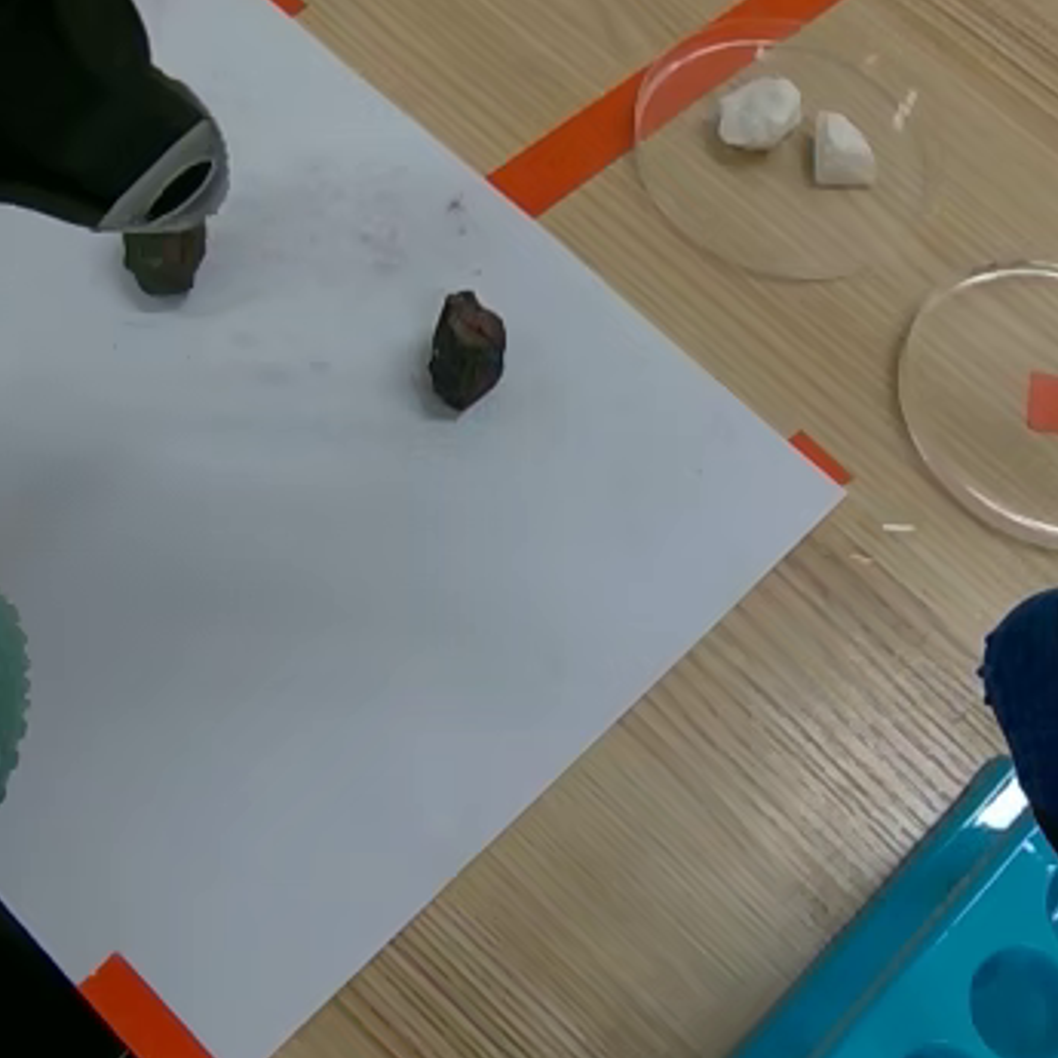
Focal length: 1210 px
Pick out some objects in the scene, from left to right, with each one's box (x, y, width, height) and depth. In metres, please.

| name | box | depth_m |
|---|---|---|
| dark brown rock | [123, 224, 82, 73] | 0.306 |
| dark brown rock | [429, 291, 77, 120] | 0.301 |
| clear petri dish | [635, 21, 291, 258] | 0.353 |
| white stone | [718, 77, 85, 73] | 0.350 |
| white stone | [813, 110, 64, 77] | 0.353 |

